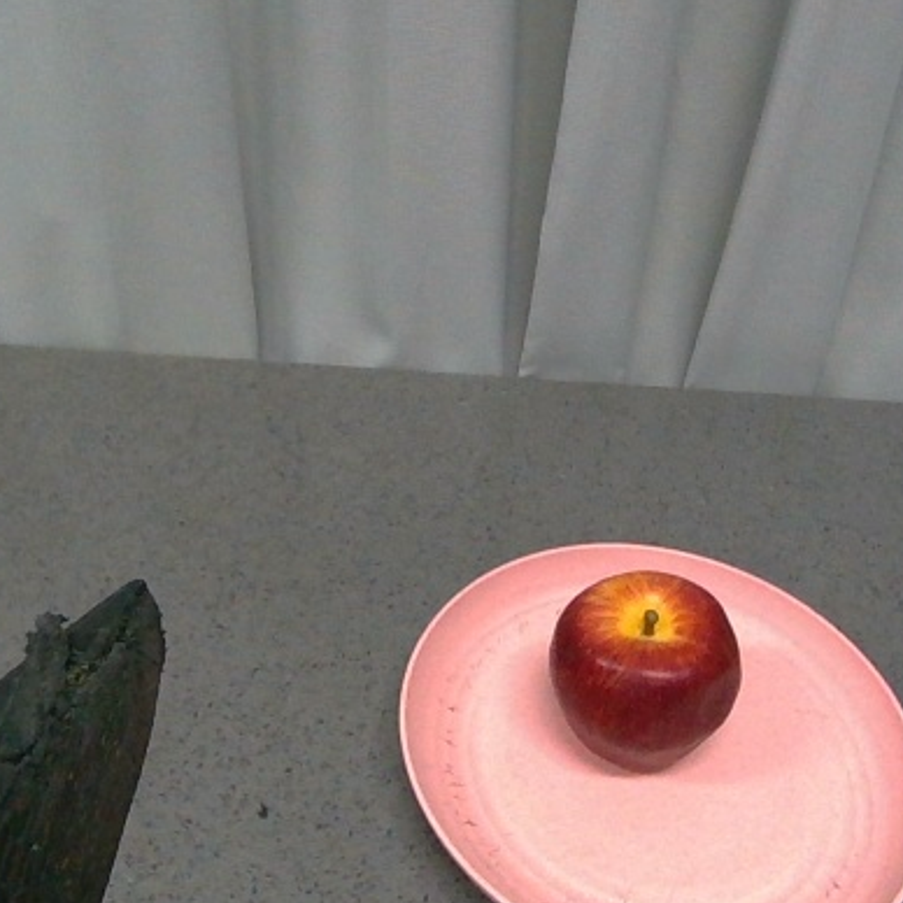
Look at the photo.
| fingertip advance needed to reach the plate @ <745, 864> | 15.8 cm |
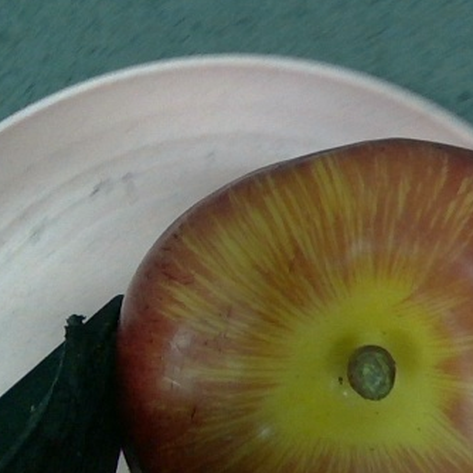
| fingertip advance needed to reach the plate @ <34, 227> | 6.2 cm |
